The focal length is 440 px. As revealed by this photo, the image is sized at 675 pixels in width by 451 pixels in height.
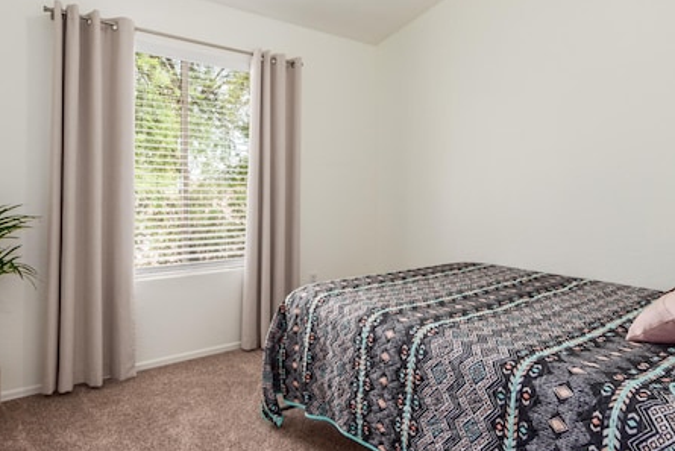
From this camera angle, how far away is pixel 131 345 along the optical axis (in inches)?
112

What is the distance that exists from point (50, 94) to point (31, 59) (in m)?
0.22

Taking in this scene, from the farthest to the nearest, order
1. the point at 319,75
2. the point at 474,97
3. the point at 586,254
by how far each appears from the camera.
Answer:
1. the point at 319,75
2. the point at 474,97
3. the point at 586,254

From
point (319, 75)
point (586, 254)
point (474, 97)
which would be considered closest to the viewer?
point (586, 254)

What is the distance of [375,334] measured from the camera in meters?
1.75

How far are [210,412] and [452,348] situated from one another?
1516 mm

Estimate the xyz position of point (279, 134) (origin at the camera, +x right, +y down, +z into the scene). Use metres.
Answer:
(-0.44, -0.70, 3.31)

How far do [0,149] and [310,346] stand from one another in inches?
81.8

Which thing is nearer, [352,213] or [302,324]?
[302,324]

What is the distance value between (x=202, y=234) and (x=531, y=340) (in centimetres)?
242

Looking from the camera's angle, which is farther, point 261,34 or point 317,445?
point 261,34

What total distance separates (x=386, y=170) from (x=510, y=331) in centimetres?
246

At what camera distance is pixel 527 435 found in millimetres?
1249

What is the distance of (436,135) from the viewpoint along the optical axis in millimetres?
3360

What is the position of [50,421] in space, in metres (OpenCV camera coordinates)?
(-1.46, 0.98, 2.34)

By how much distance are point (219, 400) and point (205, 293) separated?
2.93 feet

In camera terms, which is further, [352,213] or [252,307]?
[352,213]

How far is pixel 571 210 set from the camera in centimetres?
251

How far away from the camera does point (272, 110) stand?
10.8ft

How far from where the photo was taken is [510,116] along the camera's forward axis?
2.80 m

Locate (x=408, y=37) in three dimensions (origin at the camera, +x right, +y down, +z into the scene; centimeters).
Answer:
(60, -159, 358)

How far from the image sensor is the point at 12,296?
8.42 feet

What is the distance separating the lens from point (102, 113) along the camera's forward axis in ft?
8.64
